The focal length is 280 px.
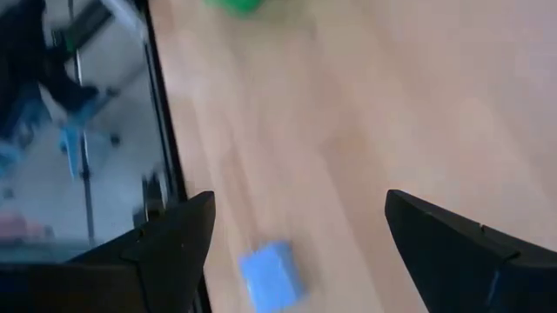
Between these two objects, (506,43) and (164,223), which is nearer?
(164,223)

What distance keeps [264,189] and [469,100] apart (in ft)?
0.685

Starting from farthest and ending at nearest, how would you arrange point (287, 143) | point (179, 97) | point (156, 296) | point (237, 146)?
point (179, 97) → point (237, 146) → point (287, 143) → point (156, 296)

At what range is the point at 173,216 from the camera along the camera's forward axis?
82 mm

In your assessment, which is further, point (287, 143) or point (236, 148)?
point (236, 148)

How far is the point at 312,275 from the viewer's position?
272mm

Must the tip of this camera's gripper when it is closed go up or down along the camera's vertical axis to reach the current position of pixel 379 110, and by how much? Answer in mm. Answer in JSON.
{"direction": "up", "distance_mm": 60}

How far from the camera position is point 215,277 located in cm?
32.8

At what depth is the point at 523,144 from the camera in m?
0.209

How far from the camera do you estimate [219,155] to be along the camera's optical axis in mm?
353

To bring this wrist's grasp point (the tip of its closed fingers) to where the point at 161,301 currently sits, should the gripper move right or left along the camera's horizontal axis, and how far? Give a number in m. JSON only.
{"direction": "left", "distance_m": 0.039}

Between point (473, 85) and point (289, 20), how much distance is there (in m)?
0.206

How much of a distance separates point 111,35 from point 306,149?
46.9 centimetres

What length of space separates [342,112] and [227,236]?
19.0 cm

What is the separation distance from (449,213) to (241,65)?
1.049 ft

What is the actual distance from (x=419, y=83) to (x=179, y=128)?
0.303 m

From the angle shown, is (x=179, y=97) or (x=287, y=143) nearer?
(x=287, y=143)

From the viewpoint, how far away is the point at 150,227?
0.075 meters

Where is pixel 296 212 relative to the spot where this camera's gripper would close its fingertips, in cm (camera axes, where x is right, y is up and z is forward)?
(0.9, -4.1, 18.1)

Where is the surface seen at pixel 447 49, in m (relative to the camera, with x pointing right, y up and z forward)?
(0.149, 0.091, 0.245)

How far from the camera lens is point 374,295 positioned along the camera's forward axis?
24.3 centimetres

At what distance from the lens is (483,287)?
0.063 metres

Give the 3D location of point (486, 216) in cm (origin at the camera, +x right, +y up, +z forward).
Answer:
(16.0, -4.7, 21.3)

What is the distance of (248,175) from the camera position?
0.327 metres

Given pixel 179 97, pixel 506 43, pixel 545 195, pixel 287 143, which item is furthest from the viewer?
pixel 179 97

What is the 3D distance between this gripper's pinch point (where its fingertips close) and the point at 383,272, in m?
0.176

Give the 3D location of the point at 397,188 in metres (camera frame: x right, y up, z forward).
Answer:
(0.106, -0.029, 0.248)
